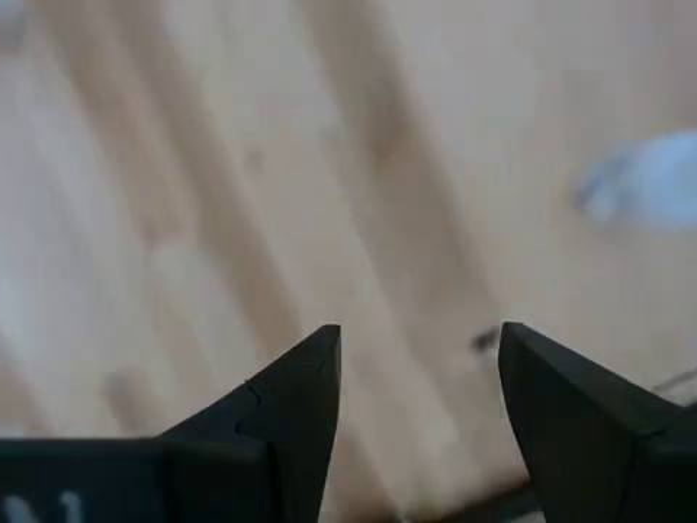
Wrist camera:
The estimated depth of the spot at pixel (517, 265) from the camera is 35.8 centimetres.
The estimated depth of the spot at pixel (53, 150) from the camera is 36.2 centimetres.
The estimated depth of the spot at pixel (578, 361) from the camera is 8.2 centimetres.
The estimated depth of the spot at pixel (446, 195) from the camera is 35.5 centimetres.
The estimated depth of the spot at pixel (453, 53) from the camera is 34.2 centimetres.
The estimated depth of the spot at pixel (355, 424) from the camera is 37.7 centimetres.
